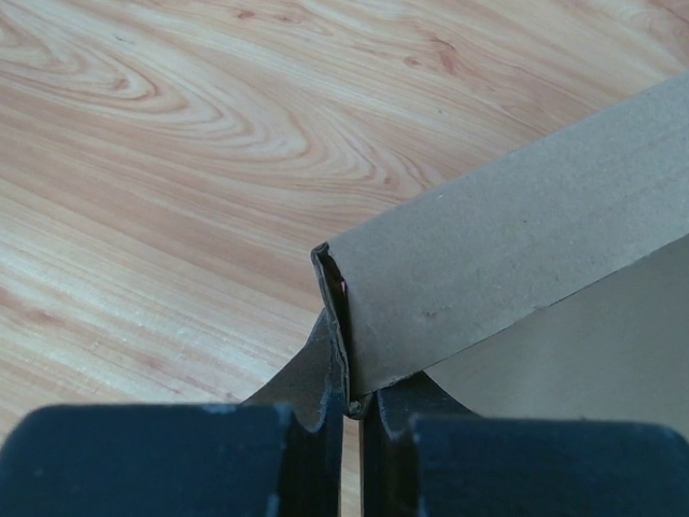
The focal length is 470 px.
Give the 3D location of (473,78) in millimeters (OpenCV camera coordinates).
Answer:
(72, -100, 257)

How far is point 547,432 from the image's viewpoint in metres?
0.032

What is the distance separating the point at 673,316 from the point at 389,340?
0.197 meters

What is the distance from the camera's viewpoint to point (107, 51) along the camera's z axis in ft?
0.822

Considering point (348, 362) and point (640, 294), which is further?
point (640, 294)

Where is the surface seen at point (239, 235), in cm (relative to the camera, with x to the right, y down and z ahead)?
(-5.1, -1.1, 22.7)

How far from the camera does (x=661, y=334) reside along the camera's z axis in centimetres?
21.4

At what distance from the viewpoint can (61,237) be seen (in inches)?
8.78

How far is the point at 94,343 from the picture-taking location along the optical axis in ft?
0.692

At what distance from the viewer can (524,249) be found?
0.093 metres

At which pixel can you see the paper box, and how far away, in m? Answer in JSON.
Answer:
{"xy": [561, 237], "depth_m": 0.094}

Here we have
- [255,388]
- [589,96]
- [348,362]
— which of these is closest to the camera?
[348,362]

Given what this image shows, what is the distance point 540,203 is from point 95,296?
19.9cm

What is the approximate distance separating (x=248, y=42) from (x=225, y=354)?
16.7cm

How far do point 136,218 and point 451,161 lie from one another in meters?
0.161

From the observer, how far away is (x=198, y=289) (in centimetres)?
21.9

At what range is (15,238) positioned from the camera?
222mm

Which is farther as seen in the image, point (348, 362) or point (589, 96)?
point (589, 96)
